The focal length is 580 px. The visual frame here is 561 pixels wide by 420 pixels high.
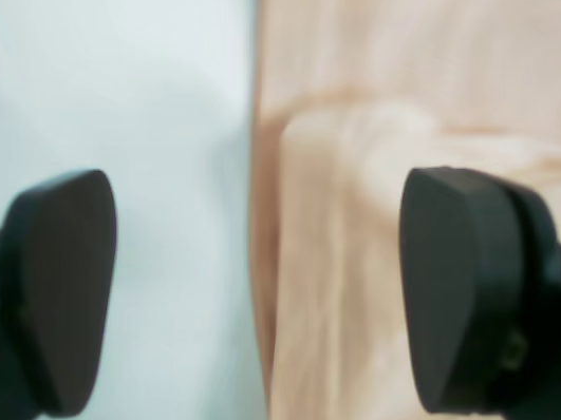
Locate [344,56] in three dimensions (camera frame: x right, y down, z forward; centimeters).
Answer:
(2.1, -5.0, 19.2)

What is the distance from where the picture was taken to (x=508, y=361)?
0.274 feet

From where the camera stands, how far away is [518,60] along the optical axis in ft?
0.598

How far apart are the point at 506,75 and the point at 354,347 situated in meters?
0.100

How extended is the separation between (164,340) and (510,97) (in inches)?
5.65

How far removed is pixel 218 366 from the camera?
20.3 centimetres

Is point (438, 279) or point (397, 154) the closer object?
point (438, 279)

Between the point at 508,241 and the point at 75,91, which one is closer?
the point at 508,241

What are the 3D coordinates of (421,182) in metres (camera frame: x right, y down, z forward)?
(0.025, -0.005, 0.103)

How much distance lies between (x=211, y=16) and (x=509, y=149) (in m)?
0.108

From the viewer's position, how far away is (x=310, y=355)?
0.195m

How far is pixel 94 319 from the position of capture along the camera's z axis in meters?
0.105

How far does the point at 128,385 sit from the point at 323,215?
0.318 feet

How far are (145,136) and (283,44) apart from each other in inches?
2.32

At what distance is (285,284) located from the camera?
0.646ft

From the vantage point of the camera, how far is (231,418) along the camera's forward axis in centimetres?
20.2

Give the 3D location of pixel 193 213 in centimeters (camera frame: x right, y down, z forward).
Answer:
(-3.1, 0.2, 20.5)

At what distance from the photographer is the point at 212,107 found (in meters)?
0.202

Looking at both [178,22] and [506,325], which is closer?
[506,325]

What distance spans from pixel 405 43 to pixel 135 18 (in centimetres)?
9.5

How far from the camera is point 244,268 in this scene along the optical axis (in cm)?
20.1
